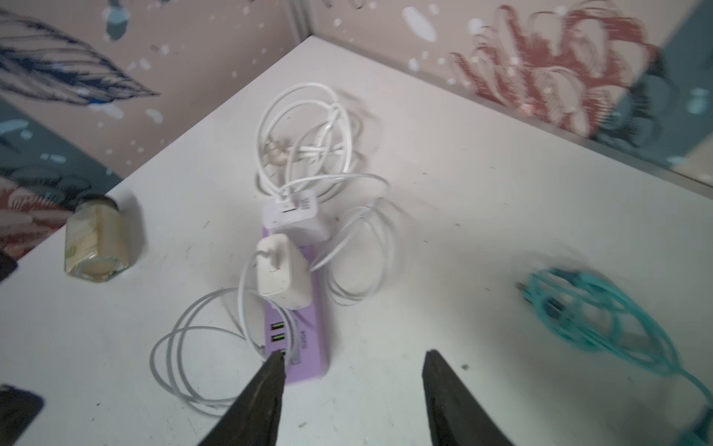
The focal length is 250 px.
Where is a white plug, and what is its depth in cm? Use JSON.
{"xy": [283, 274], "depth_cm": 19.1}
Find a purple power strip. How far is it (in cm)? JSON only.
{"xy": [308, 364], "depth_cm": 21.4}
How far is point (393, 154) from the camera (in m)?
0.344
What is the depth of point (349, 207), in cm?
31.6
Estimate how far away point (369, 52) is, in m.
0.491
